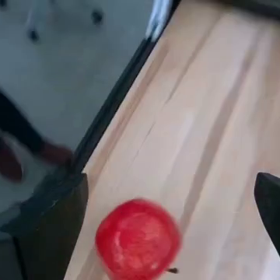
Looking down the gripper's axis, how far ahead of the tips is the red apple located at [138, 236]? Use centimeters. Just the number.
8.3
Sideways and up-down adjustment to point the claw at the red apple located at [138, 236]? Use centimeters. Just the number. Use signs: + is right and down.
(-1.8, 10.1)
